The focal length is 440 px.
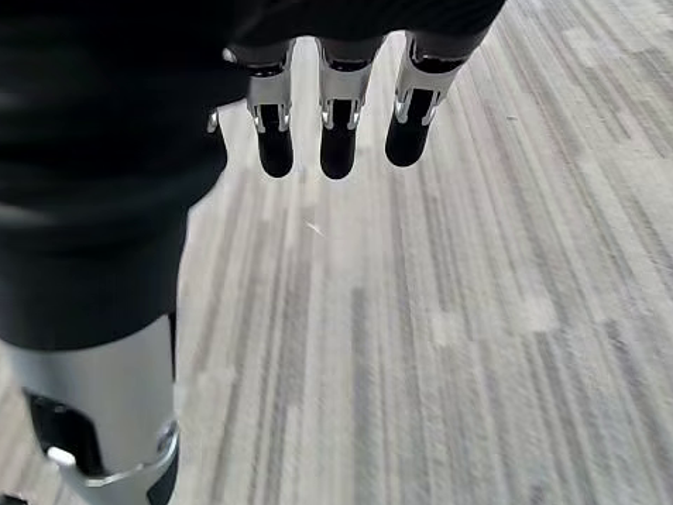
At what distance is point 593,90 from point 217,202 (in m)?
0.683

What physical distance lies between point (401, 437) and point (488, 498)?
10.5cm

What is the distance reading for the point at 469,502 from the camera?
1.508 ft

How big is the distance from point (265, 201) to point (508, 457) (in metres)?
0.595

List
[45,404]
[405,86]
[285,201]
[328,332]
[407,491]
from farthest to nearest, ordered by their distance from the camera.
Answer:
[285,201] > [328,332] > [407,491] > [405,86] > [45,404]

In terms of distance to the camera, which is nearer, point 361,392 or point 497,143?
point 361,392

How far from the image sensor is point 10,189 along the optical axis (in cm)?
4.2

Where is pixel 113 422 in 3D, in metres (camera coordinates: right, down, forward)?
(-0.033, 0.025, 0.062)

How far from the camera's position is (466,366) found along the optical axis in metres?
0.544

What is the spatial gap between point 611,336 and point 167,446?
548mm

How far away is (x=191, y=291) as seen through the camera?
0.788 m

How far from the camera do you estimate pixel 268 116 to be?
0.506 feet

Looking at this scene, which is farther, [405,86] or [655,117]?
[655,117]

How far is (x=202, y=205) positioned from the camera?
0.934 metres

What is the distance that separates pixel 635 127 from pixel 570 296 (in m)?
0.288

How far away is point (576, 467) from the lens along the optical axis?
45.0cm

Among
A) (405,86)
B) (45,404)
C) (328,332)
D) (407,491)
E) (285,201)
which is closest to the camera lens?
(45,404)

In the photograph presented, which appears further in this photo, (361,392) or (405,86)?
(361,392)

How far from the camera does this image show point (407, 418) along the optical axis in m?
0.530

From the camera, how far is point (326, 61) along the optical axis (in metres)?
0.133

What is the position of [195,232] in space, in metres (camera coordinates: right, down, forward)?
(-0.292, -0.043, 0.889)

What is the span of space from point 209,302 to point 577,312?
1.783ft

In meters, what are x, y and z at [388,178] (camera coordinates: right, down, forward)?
(0.087, -0.128, 0.783)
